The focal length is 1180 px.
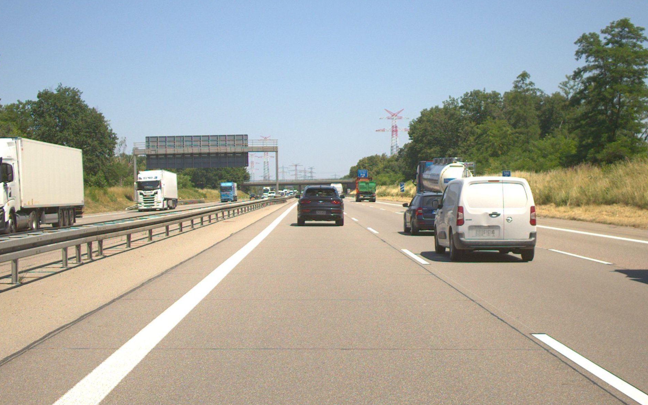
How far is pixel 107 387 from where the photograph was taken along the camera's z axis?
29.6 ft

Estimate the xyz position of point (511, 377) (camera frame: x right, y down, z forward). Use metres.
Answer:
(1.54, 1.42, 9.64)

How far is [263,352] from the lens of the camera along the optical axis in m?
11.0

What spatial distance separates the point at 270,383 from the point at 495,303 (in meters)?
7.25

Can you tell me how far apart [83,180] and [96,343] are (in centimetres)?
4797

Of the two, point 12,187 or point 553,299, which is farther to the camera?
point 12,187

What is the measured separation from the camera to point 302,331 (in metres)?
12.7

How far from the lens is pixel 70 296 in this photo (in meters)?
16.7

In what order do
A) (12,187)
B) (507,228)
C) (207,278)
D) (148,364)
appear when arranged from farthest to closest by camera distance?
(12,187), (507,228), (207,278), (148,364)

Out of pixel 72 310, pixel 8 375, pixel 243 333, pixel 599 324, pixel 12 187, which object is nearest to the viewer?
pixel 8 375

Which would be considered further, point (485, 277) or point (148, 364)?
point (485, 277)

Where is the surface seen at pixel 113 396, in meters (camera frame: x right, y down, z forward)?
(-1.56, 1.42, 8.71)

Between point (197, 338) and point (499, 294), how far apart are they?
643cm

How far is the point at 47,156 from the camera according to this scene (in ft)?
166

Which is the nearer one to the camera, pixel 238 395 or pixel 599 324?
pixel 238 395

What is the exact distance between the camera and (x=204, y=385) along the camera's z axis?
29.9 ft

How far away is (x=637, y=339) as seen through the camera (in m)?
12.2

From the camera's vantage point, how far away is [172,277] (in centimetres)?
1986

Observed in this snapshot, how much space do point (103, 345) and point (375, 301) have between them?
17.7 ft

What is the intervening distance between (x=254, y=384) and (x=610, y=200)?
56.5 metres

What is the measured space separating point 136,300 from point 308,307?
246 centimetres

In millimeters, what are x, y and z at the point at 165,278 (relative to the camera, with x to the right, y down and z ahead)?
(-2667, 1272, 19832)

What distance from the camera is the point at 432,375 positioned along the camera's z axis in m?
9.88
